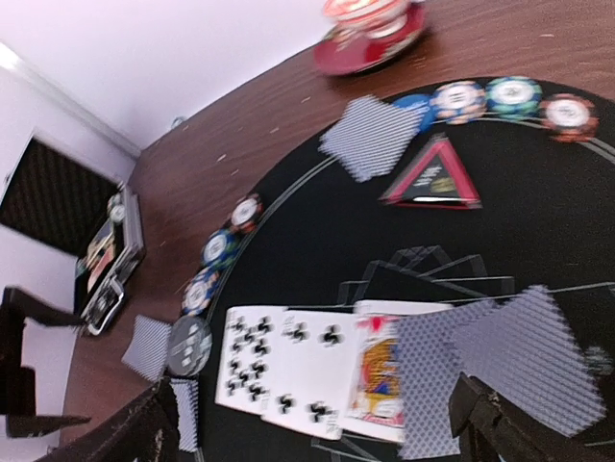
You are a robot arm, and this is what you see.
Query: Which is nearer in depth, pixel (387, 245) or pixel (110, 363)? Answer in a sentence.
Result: Pixel (387, 245) is closer to the camera.
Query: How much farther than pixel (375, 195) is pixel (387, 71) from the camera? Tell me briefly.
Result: Roughly 6.6cm farther from the camera.
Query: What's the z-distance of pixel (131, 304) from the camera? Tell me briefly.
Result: 39.6cm from the camera.
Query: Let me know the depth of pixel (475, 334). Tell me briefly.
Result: About 16.1cm.
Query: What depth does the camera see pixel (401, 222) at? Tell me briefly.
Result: Looks like 22.4cm.
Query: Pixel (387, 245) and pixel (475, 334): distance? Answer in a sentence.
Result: That's roughly 8.6cm.
